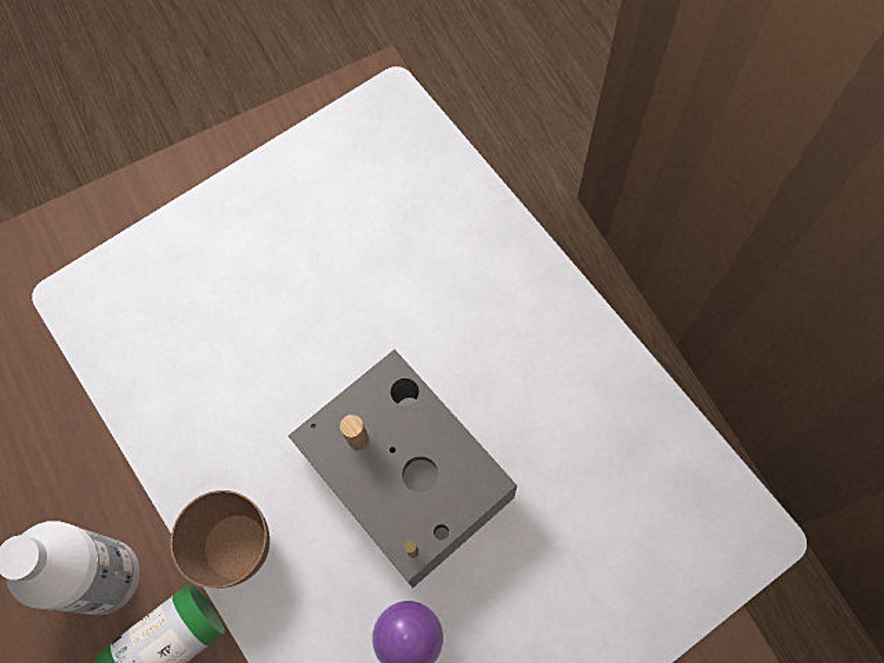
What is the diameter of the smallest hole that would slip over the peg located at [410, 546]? Approx. 0.9cm.
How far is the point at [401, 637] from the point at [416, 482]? Approx. 12.2cm.
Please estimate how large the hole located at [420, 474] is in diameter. Approx. 2.9cm.
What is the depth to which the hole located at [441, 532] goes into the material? Approx. 1.8cm.
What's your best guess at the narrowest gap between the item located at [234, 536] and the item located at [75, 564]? Approx. 4.8cm.
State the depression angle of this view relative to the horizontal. Approx. 70 deg.
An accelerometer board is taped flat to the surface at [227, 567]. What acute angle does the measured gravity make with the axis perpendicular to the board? Approx. 0 deg.
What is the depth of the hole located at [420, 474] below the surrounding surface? Approx. 1.4cm.
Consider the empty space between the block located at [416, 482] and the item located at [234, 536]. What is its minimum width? Approx. 5.4cm.
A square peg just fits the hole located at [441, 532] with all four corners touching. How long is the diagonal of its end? Approx. 1.2cm.
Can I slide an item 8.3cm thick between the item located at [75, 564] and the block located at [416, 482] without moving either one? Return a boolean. True
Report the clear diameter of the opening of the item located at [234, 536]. Approx. 7.4cm.
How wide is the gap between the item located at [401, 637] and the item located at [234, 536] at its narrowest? Approx. 10.3cm.
